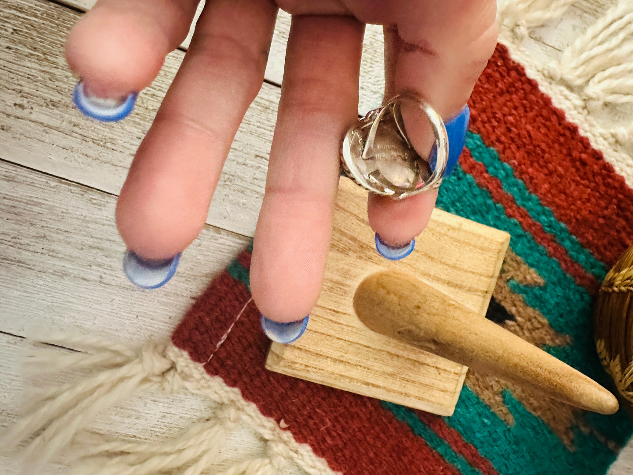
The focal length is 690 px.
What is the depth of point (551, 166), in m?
0.227
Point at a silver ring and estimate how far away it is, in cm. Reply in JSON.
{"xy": [394, 151], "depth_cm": 15.4}
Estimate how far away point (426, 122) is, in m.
0.149
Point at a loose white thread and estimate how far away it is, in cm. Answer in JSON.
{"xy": [229, 330], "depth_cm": 21.7}
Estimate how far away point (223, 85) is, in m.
0.148
